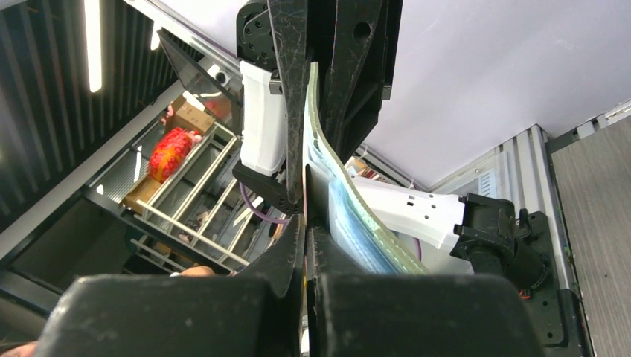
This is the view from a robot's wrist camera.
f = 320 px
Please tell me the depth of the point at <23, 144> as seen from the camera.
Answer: approximately 2.88 metres
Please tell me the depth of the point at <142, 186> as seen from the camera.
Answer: approximately 3.64 metres
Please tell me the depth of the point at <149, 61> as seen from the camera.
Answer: approximately 3.75 metres
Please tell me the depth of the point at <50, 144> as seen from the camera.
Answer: approximately 3.15 metres
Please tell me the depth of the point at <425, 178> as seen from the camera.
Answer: approximately 0.80 metres
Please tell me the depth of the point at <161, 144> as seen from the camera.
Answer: approximately 3.79 metres
